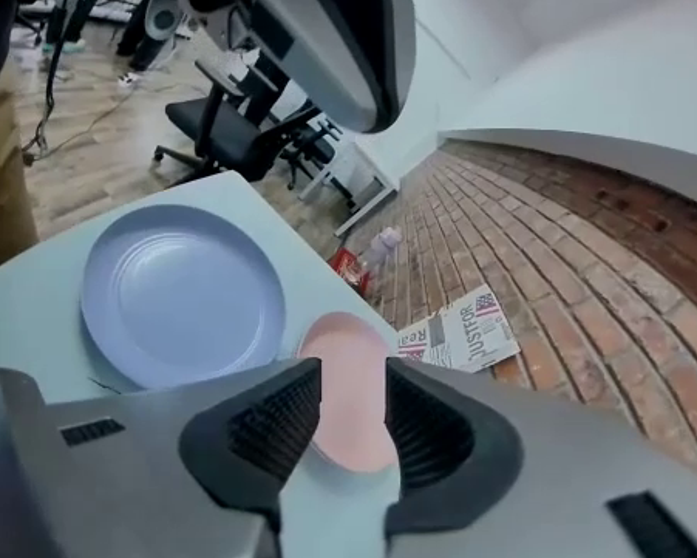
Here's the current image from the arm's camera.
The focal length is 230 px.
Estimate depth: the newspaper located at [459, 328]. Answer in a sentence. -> The newspaper located at [459, 328] sits about 49.7 centimetres away.
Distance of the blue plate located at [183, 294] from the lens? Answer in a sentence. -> The depth is 27.1 centimetres.
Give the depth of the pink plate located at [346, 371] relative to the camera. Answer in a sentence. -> It's about 42.9 centimetres away.
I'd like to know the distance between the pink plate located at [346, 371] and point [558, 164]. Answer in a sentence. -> My estimate is 98.7 centimetres.
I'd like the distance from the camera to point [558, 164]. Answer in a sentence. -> I'd say 62.5 centimetres.
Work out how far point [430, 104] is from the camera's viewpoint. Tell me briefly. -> 228.5 centimetres.
